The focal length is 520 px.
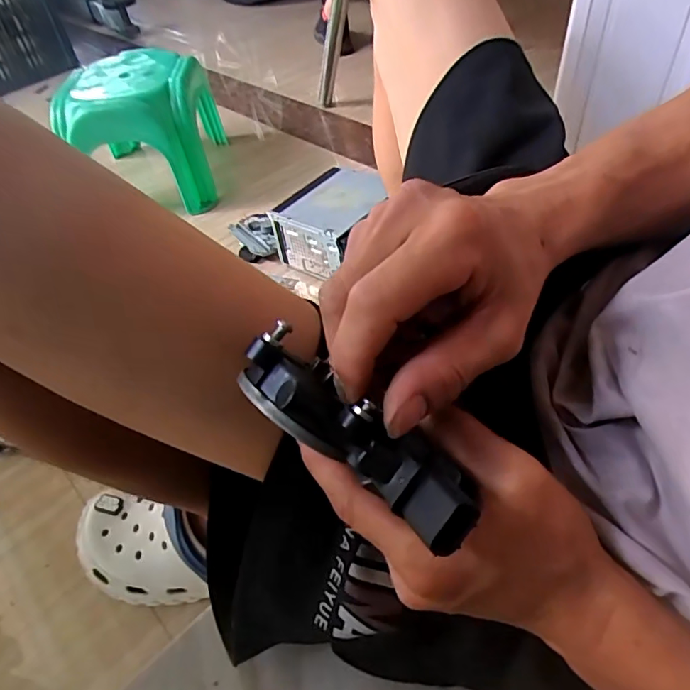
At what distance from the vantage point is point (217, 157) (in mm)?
1101

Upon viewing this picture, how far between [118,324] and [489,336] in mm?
159

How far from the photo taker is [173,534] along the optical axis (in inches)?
18.81

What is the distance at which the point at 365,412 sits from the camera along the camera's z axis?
7.97 inches

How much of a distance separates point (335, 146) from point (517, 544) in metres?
1.05

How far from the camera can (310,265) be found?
0.82m

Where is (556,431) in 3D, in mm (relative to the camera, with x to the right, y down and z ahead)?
(109, 45, 269)

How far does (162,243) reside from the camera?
257mm

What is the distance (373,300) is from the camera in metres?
0.18

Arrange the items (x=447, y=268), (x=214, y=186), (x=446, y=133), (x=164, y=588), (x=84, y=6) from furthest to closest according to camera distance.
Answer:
(x=84, y=6), (x=214, y=186), (x=164, y=588), (x=446, y=133), (x=447, y=268)

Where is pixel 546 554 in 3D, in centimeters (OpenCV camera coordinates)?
(8.2, 8.6, 21.2)

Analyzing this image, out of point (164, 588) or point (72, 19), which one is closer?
point (164, 588)

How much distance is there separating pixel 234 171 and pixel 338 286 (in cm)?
96.3

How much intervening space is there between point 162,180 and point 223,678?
38.03 inches

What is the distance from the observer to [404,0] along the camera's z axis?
493mm

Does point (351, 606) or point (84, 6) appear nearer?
point (351, 606)

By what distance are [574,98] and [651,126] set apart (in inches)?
15.03

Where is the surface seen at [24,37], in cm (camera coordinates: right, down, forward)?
(-78.9, -75.6, 127.6)

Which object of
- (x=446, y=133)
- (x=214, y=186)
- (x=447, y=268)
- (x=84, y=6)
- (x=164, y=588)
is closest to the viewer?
(x=447, y=268)

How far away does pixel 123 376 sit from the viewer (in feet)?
0.77

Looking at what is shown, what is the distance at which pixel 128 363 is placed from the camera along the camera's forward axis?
23.4 cm

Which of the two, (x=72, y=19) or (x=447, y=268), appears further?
(x=72, y=19)

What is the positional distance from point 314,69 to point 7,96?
2.582 ft
